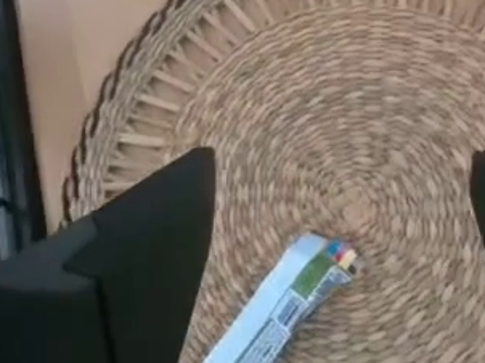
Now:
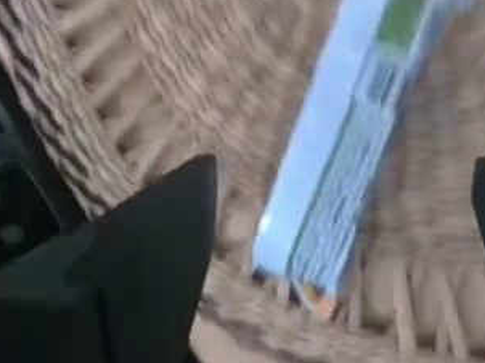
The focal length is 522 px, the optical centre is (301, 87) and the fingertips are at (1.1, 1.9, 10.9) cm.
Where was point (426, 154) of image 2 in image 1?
out of view
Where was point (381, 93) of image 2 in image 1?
[285, 319]
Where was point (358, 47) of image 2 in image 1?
[281, 288]
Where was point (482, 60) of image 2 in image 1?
[350, 314]
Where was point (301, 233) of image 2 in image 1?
out of view
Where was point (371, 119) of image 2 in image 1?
[275, 333]
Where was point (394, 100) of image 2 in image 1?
[292, 325]
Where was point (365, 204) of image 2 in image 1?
out of view
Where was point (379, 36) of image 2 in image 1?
[294, 284]
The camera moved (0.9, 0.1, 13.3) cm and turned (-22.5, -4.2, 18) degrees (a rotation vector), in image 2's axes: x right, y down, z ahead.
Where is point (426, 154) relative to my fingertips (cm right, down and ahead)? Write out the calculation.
Same point in image 1: out of view, so can't triangulate
Depth ≈ 17.2 cm
Right of the camera = (x − centre x) × depth / focal length = (426 − 301) × 17.2 / 522 = 4.1 cm
Down from the camera = (y − centre y) × depth / focal length = (154 − 87) × 17.2 / 522 = 2.2 cm
From the fingertips = (right, down, depth) − fingertips = (4.1, 2.2, 17.2) − (1.1, 1.9, 10.9) = (3.0, 0.3, 6.3) cm
Between the fingers? no
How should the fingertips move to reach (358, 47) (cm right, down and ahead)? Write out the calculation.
Same point in image 1: (281, 288)
Lens distortion: small
Without the rotation = (281, 288) rotated by (22.5, 4.2, -18) degrees = (347, 68)
Disparity in y = 68 − 47 = 21 px
Pixels from centre = 68 − 87 = -19 px
Depth = (focal length × move down − pixels from centre × move ahead) / disparity = (522 × 0.1 − (-19) × 13.3) / 21 = (52.2 − (-252.7)) / 21 = 304.9 / 21 = 14.5 cm
Right of the camera = (x − centre x) × depth / focal length = (358 − 301) × 14.5 / 522 = 1.6 cm
Down from the camera = (y − centre y) × depth / focal length = (47 − 87) × 14.5 / 522 = -1.1 cm
From the fingertips = (right, down, depth) − fingertips = (1.6, -1.1, 14.5) − (1.1, 1.9, 10.9) = (0.5, -3.0, 3.6) cm
Between the fingers? no
